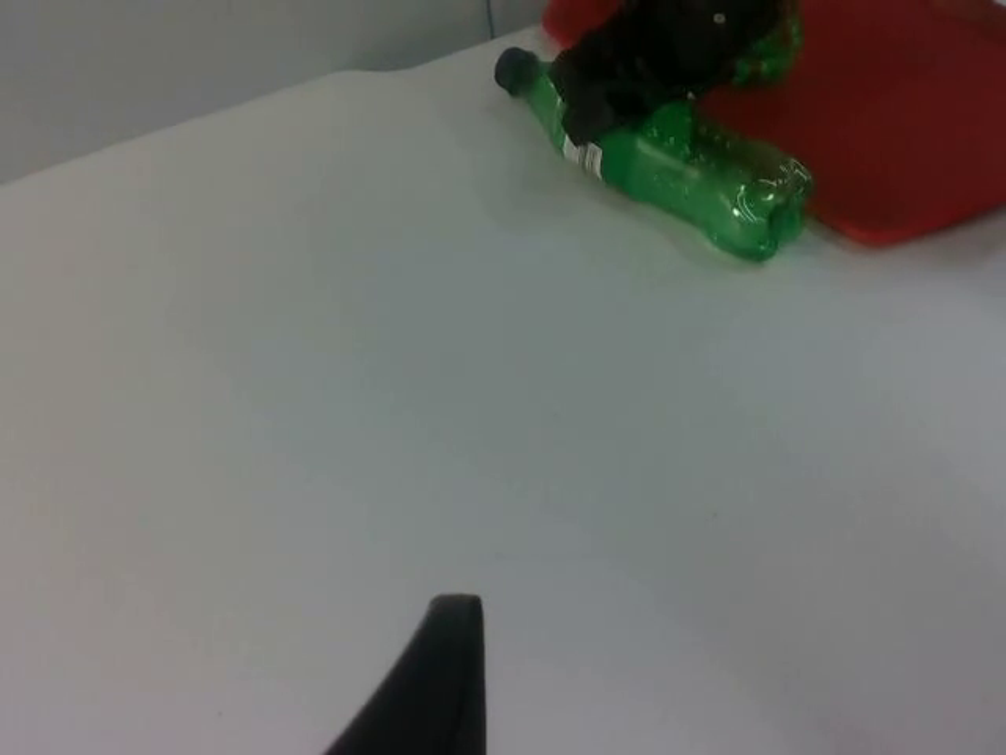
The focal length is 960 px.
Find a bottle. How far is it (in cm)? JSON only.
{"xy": [734, 187], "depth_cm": 54.4}
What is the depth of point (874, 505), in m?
0.453
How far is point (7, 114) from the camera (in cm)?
65.2
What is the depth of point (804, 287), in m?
0.551
